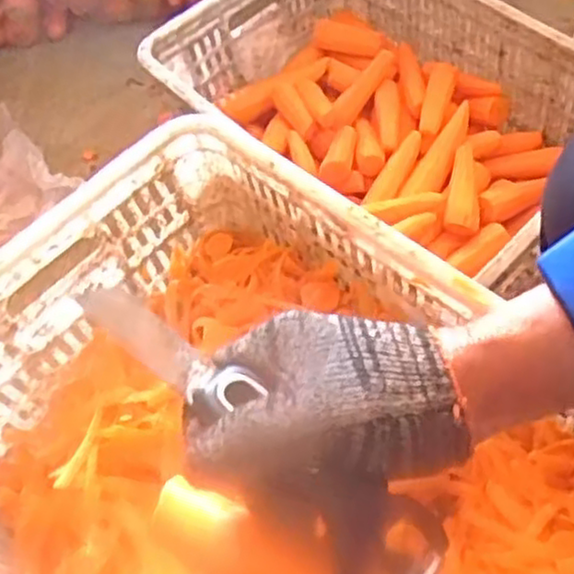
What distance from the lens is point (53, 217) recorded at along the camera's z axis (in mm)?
693

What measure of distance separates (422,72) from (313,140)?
7.48 inches

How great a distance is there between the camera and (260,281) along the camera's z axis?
2.482 ft

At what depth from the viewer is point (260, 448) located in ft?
0.958

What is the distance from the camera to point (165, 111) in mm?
1205

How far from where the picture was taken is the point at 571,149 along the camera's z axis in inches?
16.66

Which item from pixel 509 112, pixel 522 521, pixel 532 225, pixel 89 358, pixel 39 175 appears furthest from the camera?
pixel 39 175

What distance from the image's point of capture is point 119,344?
810mm

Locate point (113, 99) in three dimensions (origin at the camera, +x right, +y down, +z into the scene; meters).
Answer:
(-0.284, -0.316, 1.221)

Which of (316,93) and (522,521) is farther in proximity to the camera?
(316,93)

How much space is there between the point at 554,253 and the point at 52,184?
90.2 centimetres

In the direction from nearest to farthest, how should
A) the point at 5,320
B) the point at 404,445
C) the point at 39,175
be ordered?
the point at 404,445
the point at 5,320
the point at 39,175

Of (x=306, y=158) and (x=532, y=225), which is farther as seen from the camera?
(x=306, y=158)

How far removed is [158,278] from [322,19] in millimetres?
446

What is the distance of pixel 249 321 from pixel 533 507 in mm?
307

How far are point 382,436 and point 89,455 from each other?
1.470 feet

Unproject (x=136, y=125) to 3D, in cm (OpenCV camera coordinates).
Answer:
(-24.2, -26.8, 120.6)

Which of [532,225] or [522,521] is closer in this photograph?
[522,521]

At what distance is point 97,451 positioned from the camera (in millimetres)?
689

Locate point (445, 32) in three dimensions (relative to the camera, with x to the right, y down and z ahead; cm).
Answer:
(20.9, -33.7, 90.5)

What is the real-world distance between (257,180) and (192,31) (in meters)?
0.291

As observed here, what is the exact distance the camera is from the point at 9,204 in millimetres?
1130

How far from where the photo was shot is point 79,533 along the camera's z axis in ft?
2.172
